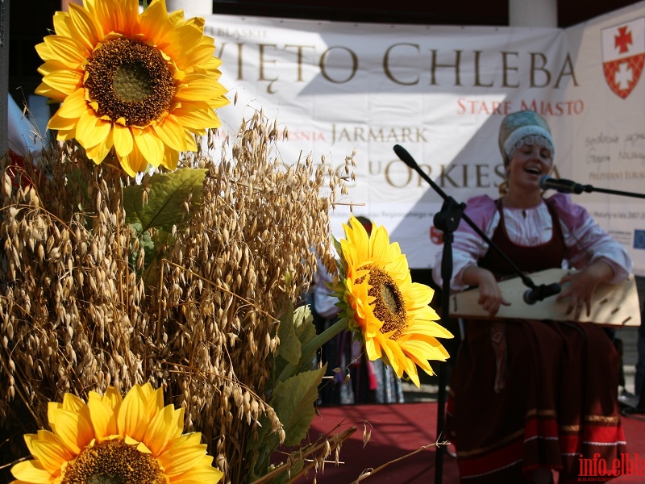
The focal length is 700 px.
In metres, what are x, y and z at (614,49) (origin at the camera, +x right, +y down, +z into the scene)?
(1.87, -1.23, 4.48)

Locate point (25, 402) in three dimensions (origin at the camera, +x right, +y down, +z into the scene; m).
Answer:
(-0.40, 0.22, 0.93)

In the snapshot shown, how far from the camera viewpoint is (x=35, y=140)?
102 centimetres

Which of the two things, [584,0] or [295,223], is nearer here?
[295,223]

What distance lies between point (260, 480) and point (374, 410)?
13.8 feet

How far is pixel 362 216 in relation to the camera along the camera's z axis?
14.5 feet

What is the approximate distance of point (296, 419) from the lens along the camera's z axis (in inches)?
41.2

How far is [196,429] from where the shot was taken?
101 centimetres

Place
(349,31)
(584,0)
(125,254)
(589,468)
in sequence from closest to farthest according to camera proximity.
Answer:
1. (125,254)
2. (589,468)
3. (349,31)
4. (584,0)

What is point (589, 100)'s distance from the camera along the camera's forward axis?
4.65 meters

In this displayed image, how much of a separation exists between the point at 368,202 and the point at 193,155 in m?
3.49

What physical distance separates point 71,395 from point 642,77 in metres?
4.34

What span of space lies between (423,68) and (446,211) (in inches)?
90.5

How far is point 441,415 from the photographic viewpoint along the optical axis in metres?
2.47

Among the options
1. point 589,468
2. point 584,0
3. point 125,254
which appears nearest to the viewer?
point 125,254

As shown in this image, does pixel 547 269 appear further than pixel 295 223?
Yes

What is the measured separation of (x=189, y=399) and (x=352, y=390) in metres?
4.52

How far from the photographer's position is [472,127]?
4581mm

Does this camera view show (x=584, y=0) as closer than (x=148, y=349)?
No

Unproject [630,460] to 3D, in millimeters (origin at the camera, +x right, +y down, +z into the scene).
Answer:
(1654, 1173, 3771)

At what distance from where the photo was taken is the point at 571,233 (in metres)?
3.57

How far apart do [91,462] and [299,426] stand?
1.03 ft

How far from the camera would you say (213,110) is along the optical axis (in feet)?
3.33
